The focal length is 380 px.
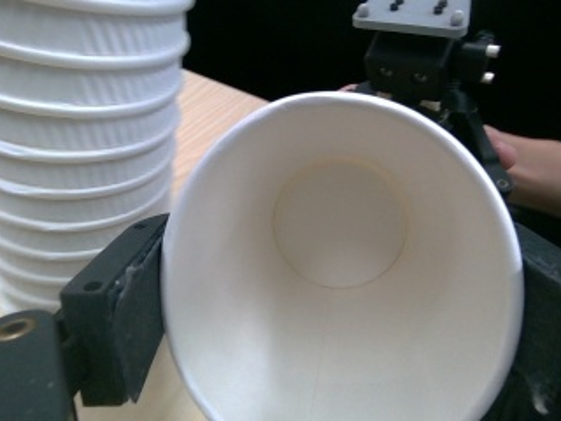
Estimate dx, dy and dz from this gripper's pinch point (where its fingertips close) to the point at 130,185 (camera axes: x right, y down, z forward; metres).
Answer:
(-0.066, -0.017, 0.027)

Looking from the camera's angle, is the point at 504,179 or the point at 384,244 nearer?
the point at 384,244

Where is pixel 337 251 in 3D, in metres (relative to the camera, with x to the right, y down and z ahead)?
(0.018, 0.013, 0.121)

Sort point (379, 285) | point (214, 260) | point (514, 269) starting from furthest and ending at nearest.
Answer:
point (379, 285)
point (214, 260)
point (514, 269)

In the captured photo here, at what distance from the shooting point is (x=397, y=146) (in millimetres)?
85

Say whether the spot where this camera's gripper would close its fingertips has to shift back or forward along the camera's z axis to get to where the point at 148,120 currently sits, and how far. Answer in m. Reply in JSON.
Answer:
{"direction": "forward", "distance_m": 0.020}

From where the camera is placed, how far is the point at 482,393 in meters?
0.073

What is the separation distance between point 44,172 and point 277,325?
91 mm

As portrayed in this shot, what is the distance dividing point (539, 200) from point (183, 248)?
367mm

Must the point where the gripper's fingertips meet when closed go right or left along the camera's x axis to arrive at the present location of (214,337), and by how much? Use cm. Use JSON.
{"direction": "left", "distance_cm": 2.6}

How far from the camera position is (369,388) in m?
0.090

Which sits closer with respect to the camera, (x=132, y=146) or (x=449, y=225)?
(x=449, y=225)

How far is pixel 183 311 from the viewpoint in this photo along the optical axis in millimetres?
85

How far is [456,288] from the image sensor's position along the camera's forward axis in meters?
0.087

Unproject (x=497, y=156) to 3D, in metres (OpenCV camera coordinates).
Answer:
(0.111, -0.027, 0.193)

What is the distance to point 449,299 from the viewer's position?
0.291 feet

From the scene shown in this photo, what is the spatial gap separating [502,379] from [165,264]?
0.072 m

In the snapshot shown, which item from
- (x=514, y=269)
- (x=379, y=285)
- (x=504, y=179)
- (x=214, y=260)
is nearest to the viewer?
(x=514, y=269)

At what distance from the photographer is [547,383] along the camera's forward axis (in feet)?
0.219

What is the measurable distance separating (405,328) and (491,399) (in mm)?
26

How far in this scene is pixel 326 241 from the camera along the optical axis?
12.0 centimetres

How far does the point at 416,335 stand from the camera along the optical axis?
0.305ft

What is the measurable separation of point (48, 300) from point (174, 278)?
0.356ft

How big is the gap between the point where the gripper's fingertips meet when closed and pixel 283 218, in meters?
0.012

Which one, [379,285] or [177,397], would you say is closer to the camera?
[379,285]

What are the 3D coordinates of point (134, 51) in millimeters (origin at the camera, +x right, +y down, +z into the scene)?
(-44, -48, 114)

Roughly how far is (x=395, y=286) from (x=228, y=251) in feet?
0.162
